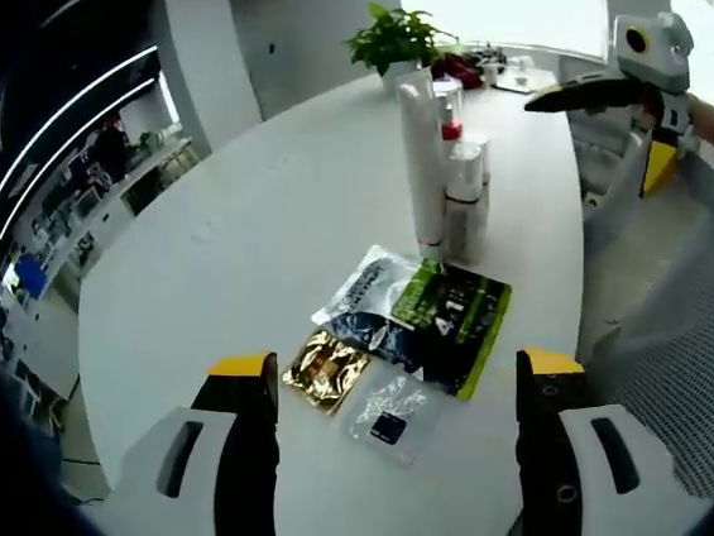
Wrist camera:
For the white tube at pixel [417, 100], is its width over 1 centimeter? yes
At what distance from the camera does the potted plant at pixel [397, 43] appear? Looks like 72 centimeters.
